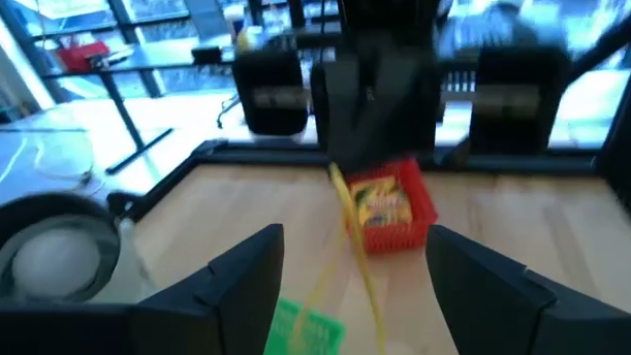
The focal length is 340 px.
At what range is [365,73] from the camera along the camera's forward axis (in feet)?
0.633

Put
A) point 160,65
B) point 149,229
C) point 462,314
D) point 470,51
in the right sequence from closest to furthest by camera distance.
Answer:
1. point 462,314
2. point 470,51
3. point 149,229
4. point 160,65

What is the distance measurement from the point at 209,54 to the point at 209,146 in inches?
54.30

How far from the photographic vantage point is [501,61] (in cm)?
16.9

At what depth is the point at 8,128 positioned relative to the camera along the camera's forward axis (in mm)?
3858

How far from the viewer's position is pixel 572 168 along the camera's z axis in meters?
0.487

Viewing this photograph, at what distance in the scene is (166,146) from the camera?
280.3cm

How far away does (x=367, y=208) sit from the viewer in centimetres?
46.8

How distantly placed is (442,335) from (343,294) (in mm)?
114

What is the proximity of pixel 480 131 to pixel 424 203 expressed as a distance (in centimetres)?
23.4

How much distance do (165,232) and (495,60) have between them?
1.691 feet

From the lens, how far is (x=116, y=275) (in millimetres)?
292

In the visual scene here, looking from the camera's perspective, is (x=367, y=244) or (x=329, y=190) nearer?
(x=367, y=244)

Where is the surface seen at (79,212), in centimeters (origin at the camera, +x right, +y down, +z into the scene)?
(-21.5, 3.2, 30.6)

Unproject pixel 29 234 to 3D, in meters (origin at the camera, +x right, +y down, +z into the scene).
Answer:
(-0.247, 0.050, 0.291)

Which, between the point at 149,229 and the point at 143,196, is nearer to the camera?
the point at 149,229

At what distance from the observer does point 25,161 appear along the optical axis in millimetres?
3001

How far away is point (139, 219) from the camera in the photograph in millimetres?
576

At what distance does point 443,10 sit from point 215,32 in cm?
305.9

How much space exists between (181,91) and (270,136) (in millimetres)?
3810

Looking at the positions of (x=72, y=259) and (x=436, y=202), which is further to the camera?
(x=436, y=202)

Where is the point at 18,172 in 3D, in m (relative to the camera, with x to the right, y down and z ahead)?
(-2.475, -0.038, 2.813)

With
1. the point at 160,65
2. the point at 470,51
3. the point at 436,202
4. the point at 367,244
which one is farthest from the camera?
the point at 160,65
